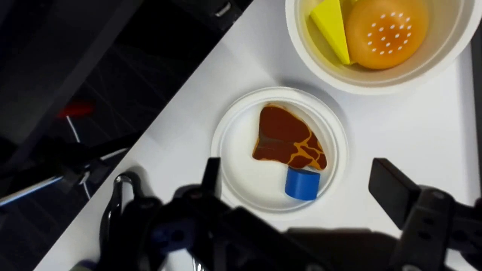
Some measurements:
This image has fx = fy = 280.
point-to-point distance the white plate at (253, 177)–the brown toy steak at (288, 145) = 2 inches.
